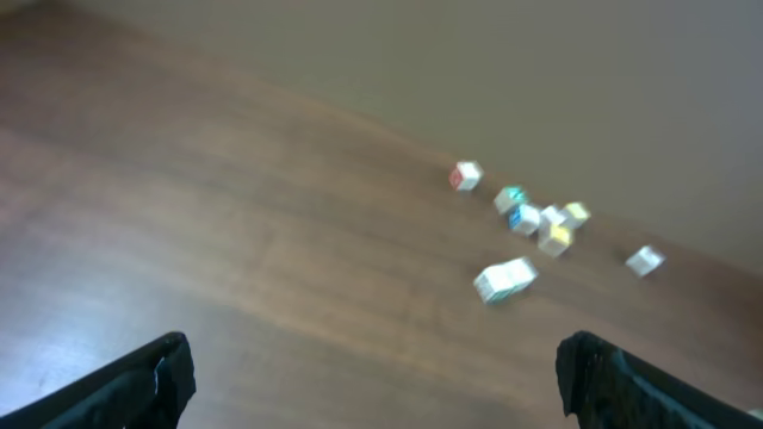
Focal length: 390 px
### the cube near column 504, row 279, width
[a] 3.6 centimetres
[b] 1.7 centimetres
a

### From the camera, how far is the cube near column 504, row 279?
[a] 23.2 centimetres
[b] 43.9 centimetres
b

